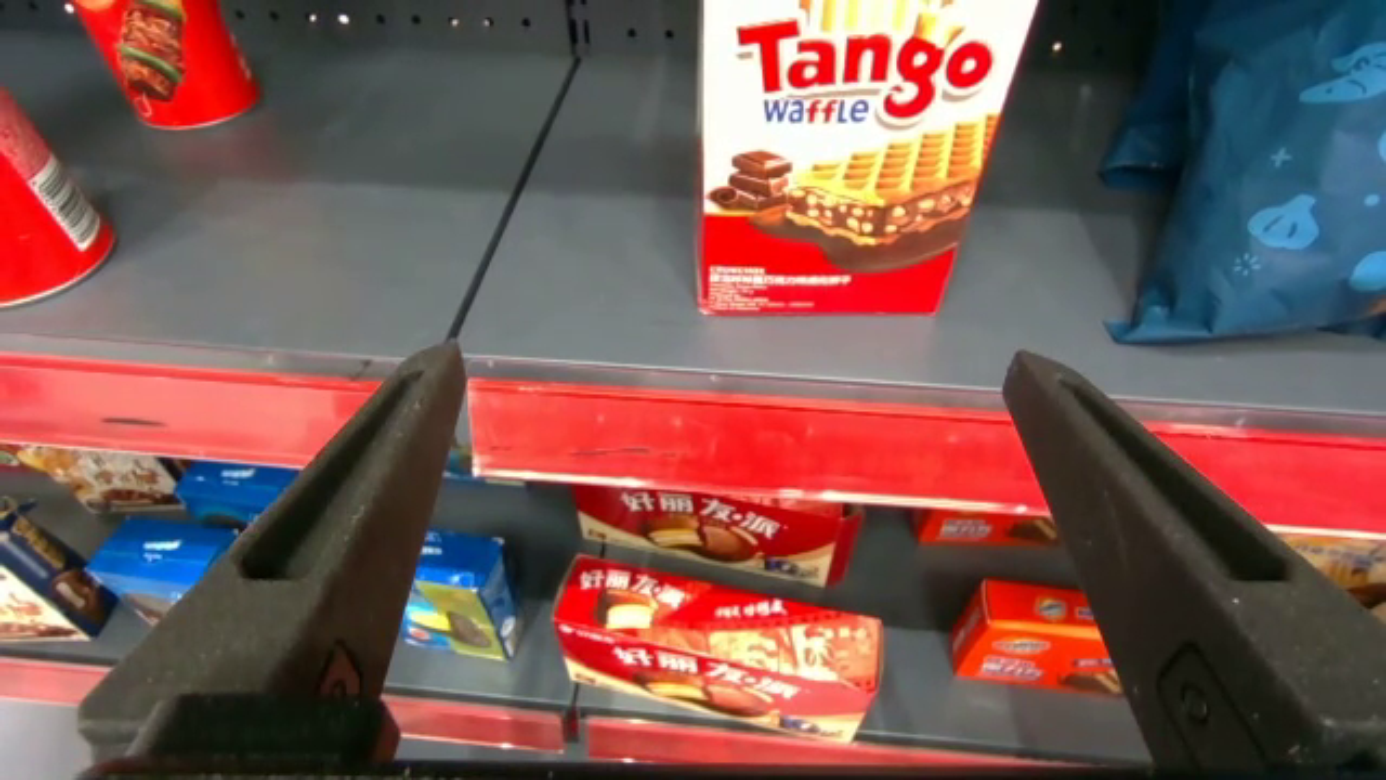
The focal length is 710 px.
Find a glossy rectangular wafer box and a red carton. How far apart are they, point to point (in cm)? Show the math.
Glossy rectangular wafer box: at (782, 538), depth ≈ 61.5 cm
Red carton: at (759, 659), depth ≈ 50.6 cm
Difference in the image plane ≈ 7.1 cm
Depth difference = 61.5 − 50.6 = 10.9 cm
Distance = √(difference in the image plane² + depth difference²) = √(7.1² + 10.9²) = 13.0 cm
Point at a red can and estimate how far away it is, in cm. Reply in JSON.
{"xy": [165, 42], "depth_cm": 39.3}
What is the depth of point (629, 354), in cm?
28.9
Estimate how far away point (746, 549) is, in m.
0.640
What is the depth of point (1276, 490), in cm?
27.0
